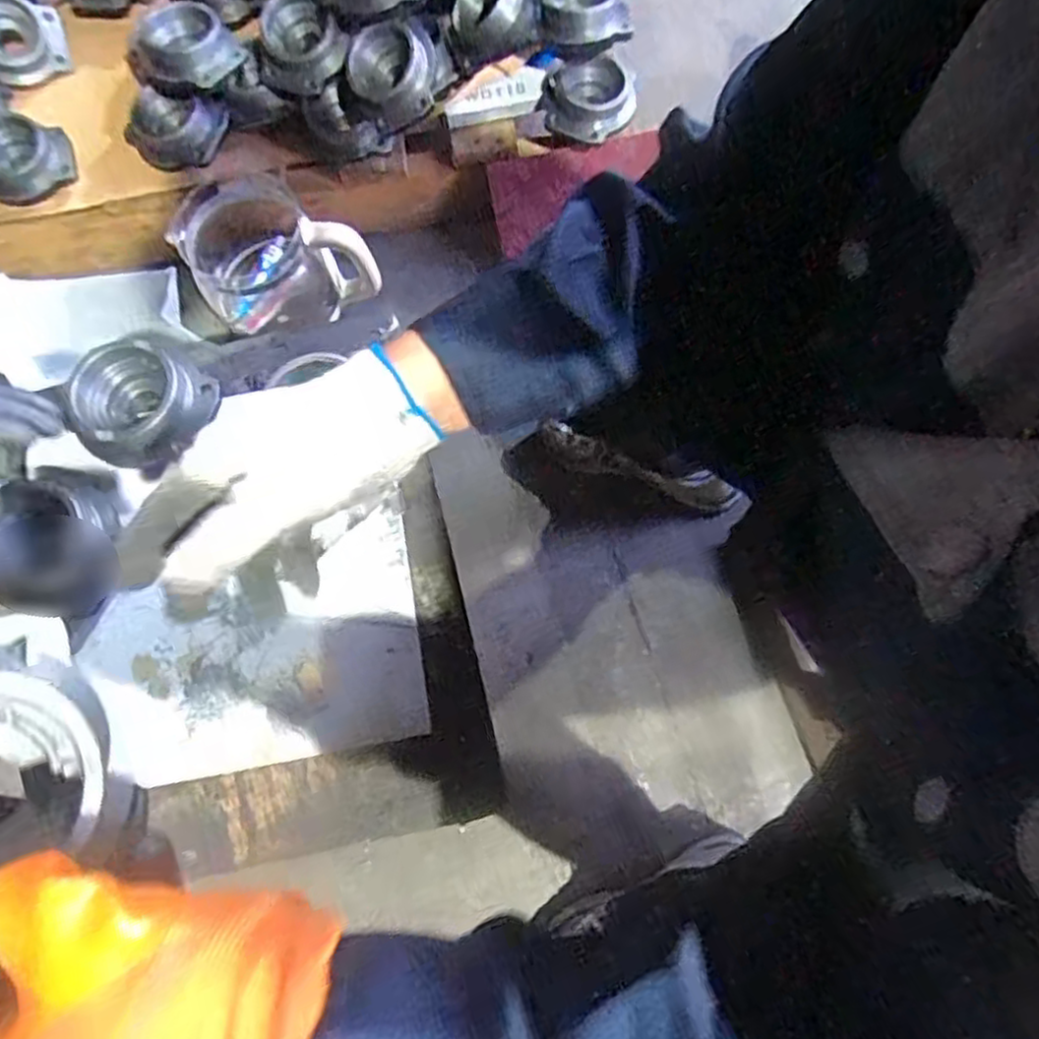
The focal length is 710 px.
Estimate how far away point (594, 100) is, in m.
0.800
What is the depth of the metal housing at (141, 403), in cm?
55.3
